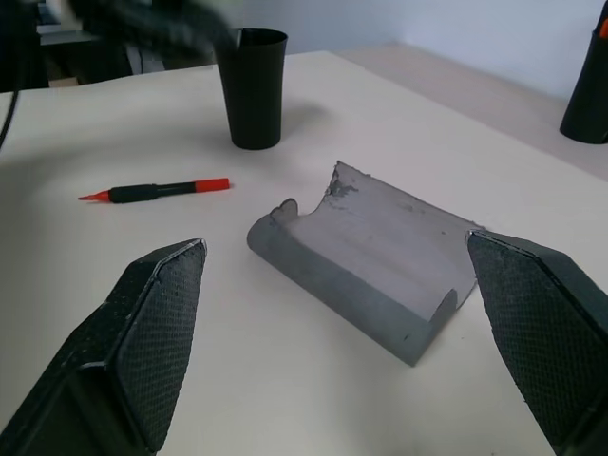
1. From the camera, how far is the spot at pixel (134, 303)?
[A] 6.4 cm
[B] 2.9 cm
[A] 6.4 cm
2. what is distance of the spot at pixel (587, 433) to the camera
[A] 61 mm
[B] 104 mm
[A] 61 mm
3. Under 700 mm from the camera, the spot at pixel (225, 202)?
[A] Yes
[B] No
[A] Yes
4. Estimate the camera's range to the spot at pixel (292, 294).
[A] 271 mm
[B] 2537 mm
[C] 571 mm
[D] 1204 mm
[A] 271 mm
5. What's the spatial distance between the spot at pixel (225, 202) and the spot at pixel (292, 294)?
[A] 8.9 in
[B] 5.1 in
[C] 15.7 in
[B] 5.1 in
